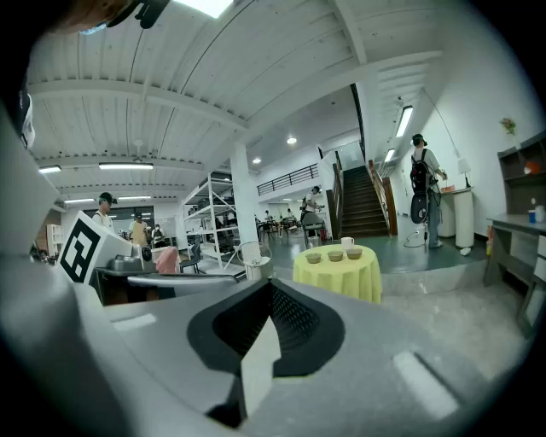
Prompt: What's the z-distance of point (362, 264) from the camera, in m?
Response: 0.65 meters

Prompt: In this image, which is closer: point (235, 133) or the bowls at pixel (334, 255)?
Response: the bowls at pixel (334, 255)

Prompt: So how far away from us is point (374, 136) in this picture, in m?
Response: 2.54 meters

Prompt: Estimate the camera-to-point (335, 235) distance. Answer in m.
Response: 3.01 meters

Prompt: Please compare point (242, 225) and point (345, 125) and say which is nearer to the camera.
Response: point (242, 225)

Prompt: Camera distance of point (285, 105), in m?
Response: 1.55 meters

